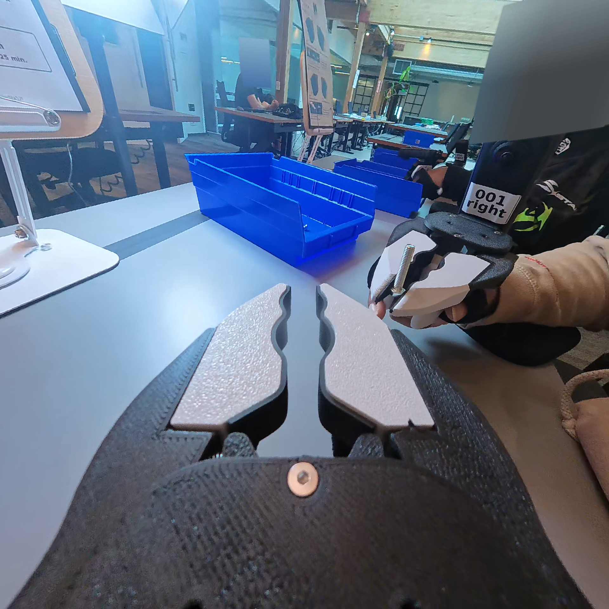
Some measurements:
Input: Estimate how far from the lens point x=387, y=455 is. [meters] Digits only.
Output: 0.063
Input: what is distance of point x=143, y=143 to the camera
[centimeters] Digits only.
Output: 351.0
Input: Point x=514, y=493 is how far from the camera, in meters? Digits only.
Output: 0.052
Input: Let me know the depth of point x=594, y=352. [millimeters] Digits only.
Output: 1530
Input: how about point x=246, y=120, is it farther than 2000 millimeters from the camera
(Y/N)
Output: Y
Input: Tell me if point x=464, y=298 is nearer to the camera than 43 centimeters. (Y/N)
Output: Y
